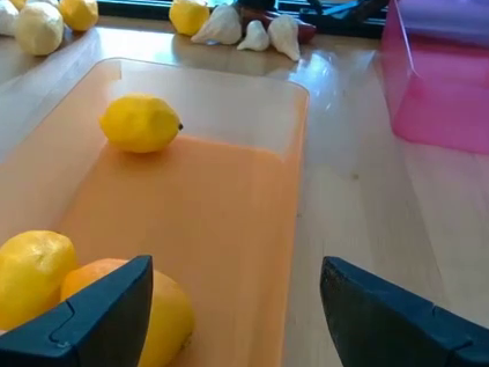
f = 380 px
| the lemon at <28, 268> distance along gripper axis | 8 cm |
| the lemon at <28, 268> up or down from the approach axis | down |
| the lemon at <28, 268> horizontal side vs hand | left |
